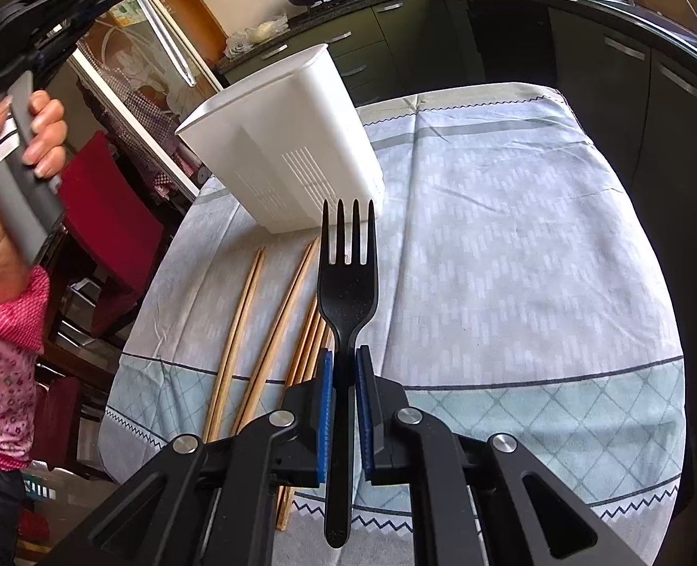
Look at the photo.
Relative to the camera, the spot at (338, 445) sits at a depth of 3.7 inches.
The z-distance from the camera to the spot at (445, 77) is 57.4 inches.
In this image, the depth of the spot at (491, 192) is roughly 9.8 inches.
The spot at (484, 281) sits 8.2 inches from the camera.
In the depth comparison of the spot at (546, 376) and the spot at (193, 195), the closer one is the spot at (546, 376).
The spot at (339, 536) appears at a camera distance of 3.0 inches.
